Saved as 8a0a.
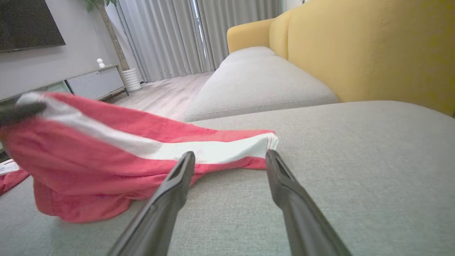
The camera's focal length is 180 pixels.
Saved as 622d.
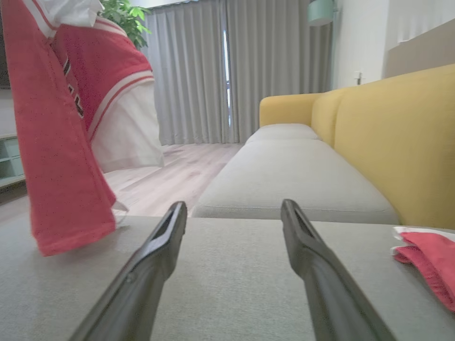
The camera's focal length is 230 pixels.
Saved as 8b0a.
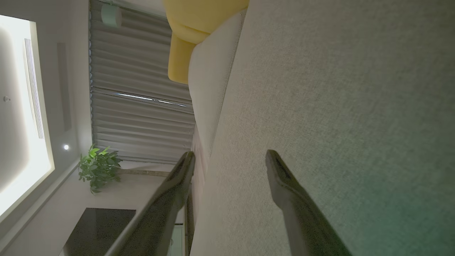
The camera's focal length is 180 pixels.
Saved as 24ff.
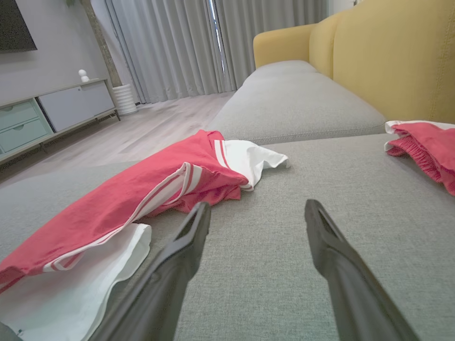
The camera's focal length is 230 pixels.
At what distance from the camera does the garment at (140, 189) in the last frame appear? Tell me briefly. Maybe 0.281 m.
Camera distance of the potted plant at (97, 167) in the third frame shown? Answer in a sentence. Its depth is about 2.882 m.
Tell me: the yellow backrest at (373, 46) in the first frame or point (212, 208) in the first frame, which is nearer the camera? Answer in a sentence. It looks like point (212, 208) in the first frame is nearer.
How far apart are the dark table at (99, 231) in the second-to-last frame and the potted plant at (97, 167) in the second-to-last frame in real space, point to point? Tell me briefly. About 1.055 m, straight-line.
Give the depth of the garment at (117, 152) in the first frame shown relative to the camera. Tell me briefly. 0.202 m.
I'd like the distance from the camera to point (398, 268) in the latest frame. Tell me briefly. About 0.168 m.
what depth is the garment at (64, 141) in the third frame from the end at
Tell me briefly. Roughly 0.308 m.
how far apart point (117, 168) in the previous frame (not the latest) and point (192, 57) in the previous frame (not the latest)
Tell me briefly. Somewhere around 2.490 m.
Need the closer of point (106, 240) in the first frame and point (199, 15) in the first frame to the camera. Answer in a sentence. That's point (106, 240) in the first frame.
